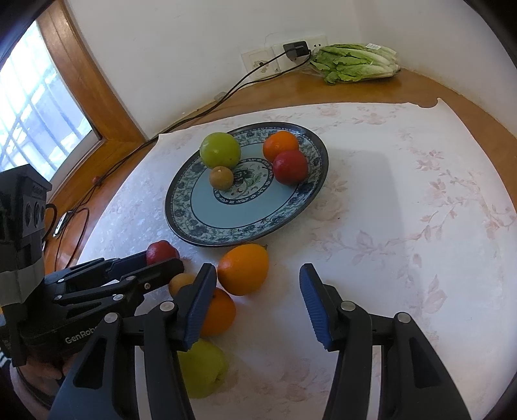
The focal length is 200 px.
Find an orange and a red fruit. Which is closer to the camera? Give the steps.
Orange: pixel (243, 268), depth ≈ 11.8 cm
Red fruit: pixel (290, 165), depth ≈ 15.7 cm
Comparison: 11.8 < 15.7
Answer: orange
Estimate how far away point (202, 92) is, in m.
0.439
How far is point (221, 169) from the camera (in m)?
0.191
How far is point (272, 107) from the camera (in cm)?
31.8
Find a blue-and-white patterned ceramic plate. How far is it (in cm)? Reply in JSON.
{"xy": [205, 216], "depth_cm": 19.0}
